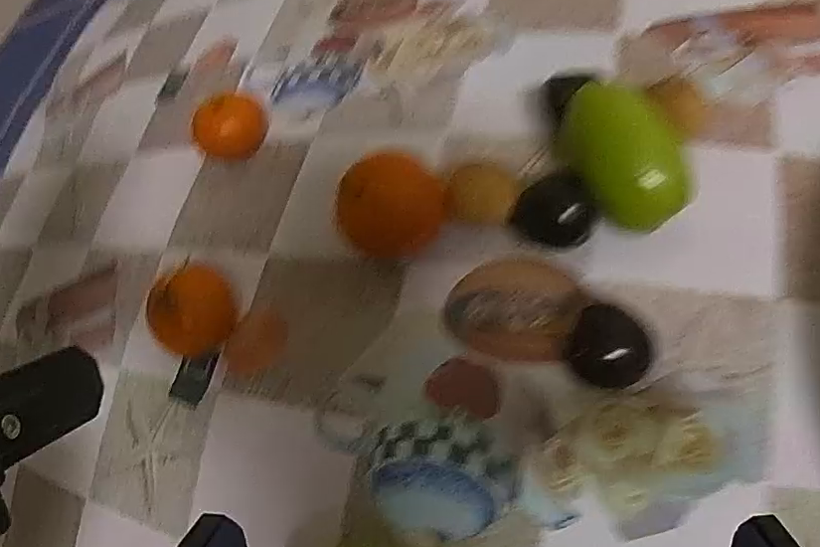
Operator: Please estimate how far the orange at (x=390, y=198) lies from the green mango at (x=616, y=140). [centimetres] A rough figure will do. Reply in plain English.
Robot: Straight-line distance, the orange at (x=390, y=198) to the green mango at (x=616, y=140): 8cm.
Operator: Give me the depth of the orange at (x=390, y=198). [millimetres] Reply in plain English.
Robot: Relative to the camera, the orange at (x=390, y=198) sits at a depth of 200mm.
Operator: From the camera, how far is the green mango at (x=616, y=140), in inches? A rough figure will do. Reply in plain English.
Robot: The camera is separated from the green mango at (x=616, y=140) by 7in.
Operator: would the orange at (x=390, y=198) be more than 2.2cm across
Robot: yes
